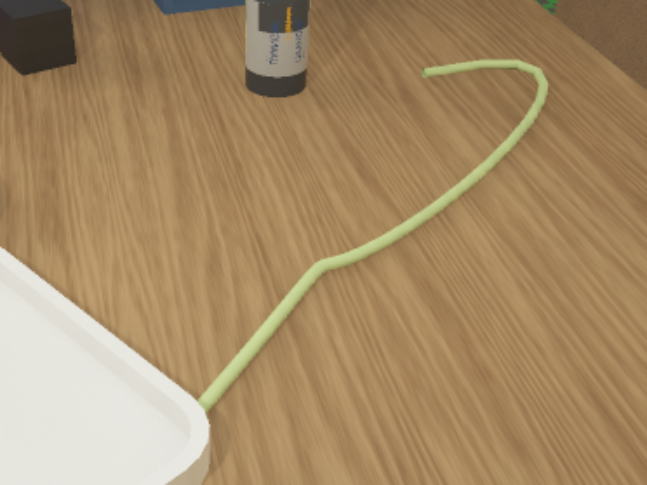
Comparing the spot at pixel [253, 341] with the spot at pixel [460, 120], the object at greater depth is the spot at pixel [460, 120].
Comparing the cube at pixel [35, 32] with the spot at pixel [7, 306], the object at greater depth is the cube at pixel [35, 32].
Comparing the spot at pixel [406, 7] with the spot at pixel [482, 139], the object at greater depth is the spot at pixel [406, 7].
Comparing the spot at pixel [348, 91] with the spot at pixel [388, 176], the object at greater depth is the spot at pixel [348, 91].
As the crow flies, the spot at pixel [348, 91] to the cube at pixel [35, 32] is 0.218m.
Measured point to point, the spot at pixel [253, 341] and the spot at pixel [388, 176] are 0.174m apart.
